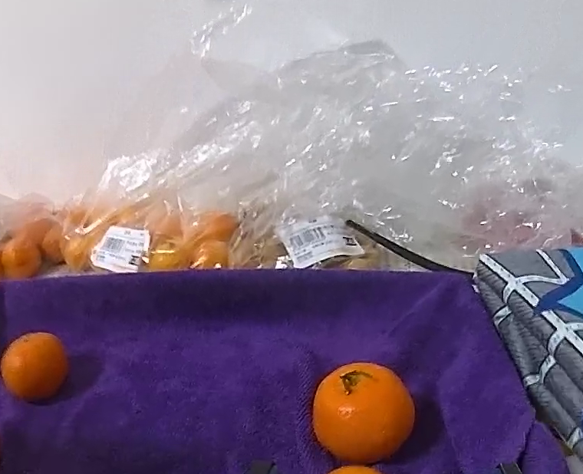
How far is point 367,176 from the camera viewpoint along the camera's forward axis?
1.208 ft

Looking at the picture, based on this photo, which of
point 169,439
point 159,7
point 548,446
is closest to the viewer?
point 548,446

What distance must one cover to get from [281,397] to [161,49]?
34.6 cm

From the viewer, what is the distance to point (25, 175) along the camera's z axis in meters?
0.472

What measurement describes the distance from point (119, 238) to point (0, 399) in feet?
0.563

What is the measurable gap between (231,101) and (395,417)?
1.060ft

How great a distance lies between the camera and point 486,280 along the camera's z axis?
0.245 meters

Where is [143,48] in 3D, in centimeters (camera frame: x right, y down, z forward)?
(-14.7, -18.6, 41.7)

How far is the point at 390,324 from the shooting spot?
0.255 metres

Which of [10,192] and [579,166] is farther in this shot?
[10,192]

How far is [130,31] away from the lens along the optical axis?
1.351ft

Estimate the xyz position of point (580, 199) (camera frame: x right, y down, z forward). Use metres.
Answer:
(0.238, -0.043, 0.346)

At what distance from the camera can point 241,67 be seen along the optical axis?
0.411m

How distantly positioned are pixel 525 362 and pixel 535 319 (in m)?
0.028

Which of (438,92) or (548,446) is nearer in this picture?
(548,446)

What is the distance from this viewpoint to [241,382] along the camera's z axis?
0.235 metres

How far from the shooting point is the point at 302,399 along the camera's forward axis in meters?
0.216

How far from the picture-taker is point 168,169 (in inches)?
16.22

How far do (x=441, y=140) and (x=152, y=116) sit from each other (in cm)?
26.4

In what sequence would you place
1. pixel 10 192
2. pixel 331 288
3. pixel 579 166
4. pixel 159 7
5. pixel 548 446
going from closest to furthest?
pixel 548 446 < pixel 331 288 < pixel 579 166 < pixel 159 7 < pixel 10 192

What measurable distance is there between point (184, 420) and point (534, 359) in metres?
0.176

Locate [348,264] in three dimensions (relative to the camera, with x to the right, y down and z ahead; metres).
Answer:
(0.038, 0.018, 0.318)

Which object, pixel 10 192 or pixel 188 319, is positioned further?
pixel 10 192
